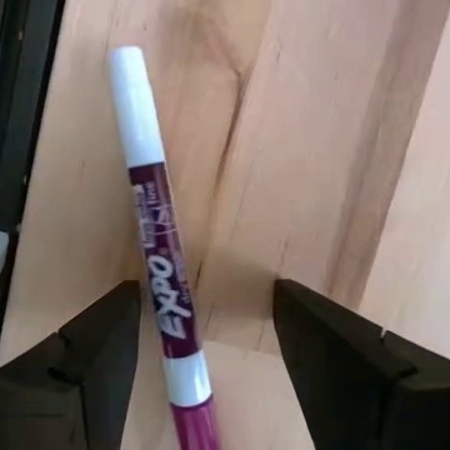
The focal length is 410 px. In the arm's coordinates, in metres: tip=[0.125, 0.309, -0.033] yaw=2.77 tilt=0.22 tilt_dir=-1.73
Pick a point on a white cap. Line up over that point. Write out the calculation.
White cap: pixel (136, 110)
Going straight down, the gripper lands at: (213, 293)
Error right in the image: about -0.018 m
Error up in the image: about 0.047 m
Image right, in the arm's axes = (cos(yaw), sin(yaw)) = (cos(2.77), sin(2.77)) = (-0.932, 0.363)
Image up, in the arm's axes = (-sin(yaw), cos(yaw)) = (-0.363, -0.932)
Move = error right * image right + error up * image up = -0.018 * (-0.932, 0.363) + 0.047 * (-0.363, -0.932) = (0.000, -0.050) m
Target = tip + move = (0.125, 0.309) + (0.000, -0.050) = (0.125, 0.259) m
Length of the move = sqrt(0.000^2 + (-0.050)^2) = 0.050 m
Lined up already (within 0.02 m)? 0.050 >= 0.02, so no
